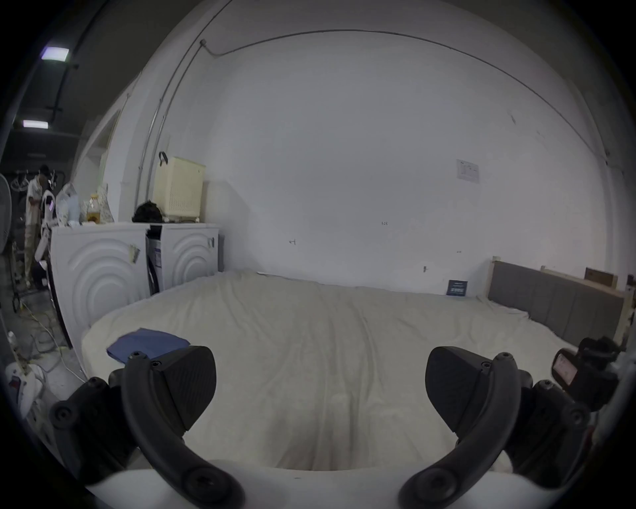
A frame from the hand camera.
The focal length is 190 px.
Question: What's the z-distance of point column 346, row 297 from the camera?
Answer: roughly 1.012 metres

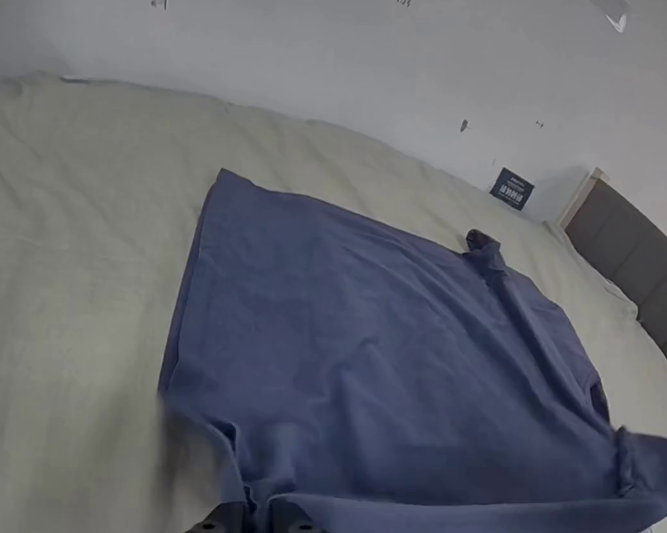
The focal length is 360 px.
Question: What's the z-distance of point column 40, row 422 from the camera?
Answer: roughly 0.153 metres

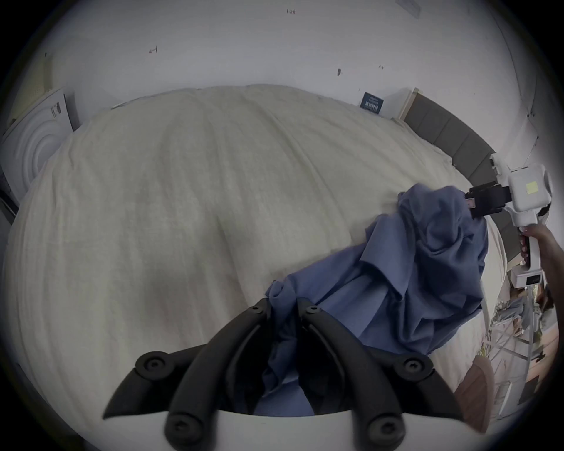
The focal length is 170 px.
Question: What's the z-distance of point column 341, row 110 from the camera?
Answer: roughly 0.532 metres

